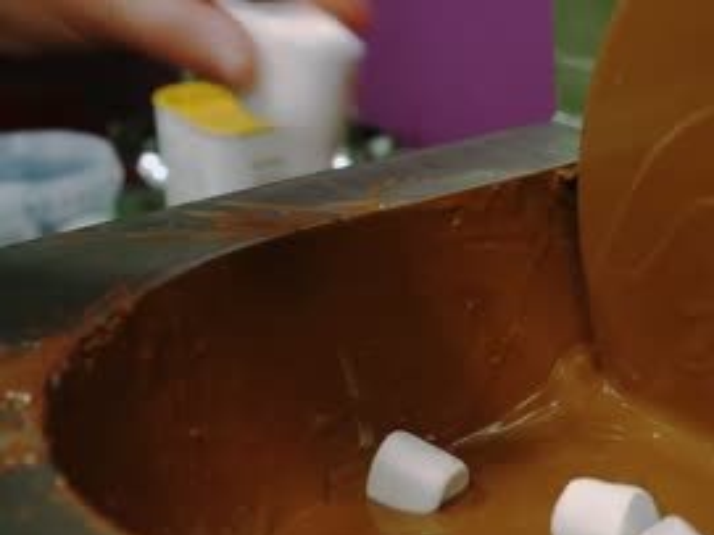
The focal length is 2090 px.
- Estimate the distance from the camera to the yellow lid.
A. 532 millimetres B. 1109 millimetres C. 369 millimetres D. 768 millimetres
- D.
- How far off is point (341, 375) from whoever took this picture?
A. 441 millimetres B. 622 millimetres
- B.
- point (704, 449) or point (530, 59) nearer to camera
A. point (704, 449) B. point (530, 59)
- A.
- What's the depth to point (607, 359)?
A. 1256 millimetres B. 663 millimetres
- B.
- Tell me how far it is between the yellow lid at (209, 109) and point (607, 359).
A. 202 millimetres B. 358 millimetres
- A.
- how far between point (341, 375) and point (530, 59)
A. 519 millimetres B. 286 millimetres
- B.
